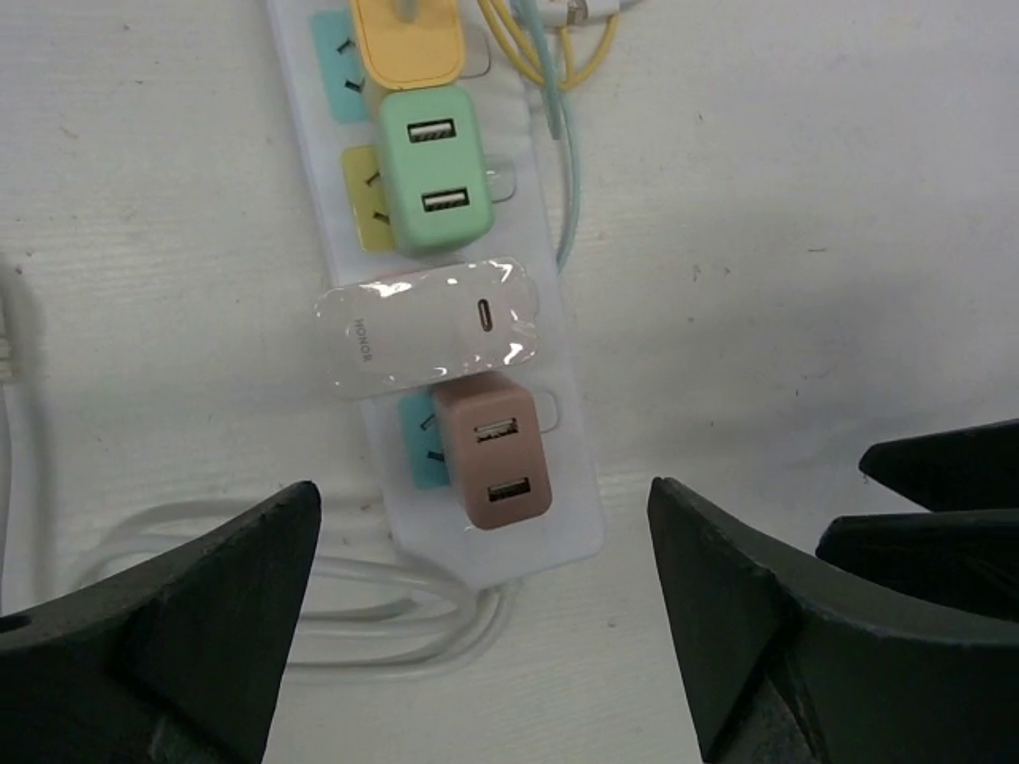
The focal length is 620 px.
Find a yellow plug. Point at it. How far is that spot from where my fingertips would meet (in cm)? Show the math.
Where the fingertips would meet: at (485, 489), depth ≈ 14.8 cm
Yellow plug: at (406, 40), depth ≈ 17.8 cm
Ahead = object depth - fingertip depth = 17.8 - 14.8 = 3.0 cm
Right of the fingertips ≈ -2.4 cm
Down from the fingertips ≈ -12.4 cm
Distance = √(ahead² + right² + down²) = √(3.0² + (-2.4)² + (-12.4)²) = 13.0 cm
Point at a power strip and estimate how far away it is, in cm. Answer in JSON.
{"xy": [577, 518], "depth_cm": 24.3}
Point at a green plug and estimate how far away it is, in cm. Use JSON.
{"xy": [430, 167], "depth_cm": 18.2}
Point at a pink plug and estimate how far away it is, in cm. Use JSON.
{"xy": [494, 454], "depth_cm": 17.9}
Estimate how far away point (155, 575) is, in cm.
9.1
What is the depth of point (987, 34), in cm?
29.5
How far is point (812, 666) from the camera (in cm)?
7.1
